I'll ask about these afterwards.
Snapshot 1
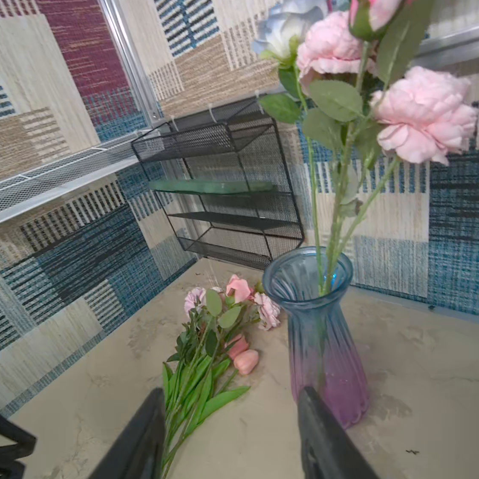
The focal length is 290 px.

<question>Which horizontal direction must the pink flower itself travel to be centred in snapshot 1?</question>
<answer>left</answer>
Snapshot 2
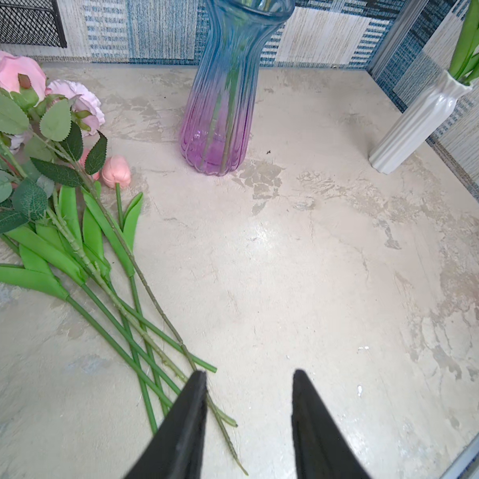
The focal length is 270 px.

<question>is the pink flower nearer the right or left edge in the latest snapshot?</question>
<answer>left</answer>
